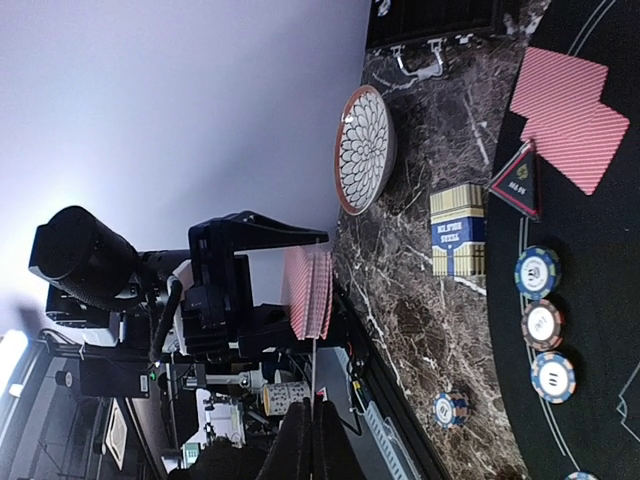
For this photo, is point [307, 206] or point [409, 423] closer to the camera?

Point [409, 423]

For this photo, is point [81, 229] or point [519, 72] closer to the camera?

Point [81, 229]

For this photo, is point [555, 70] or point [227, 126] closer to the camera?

Point [555, 70]

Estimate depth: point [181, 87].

~56.0 centimetres

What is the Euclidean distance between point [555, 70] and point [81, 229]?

~36.9 centimetres

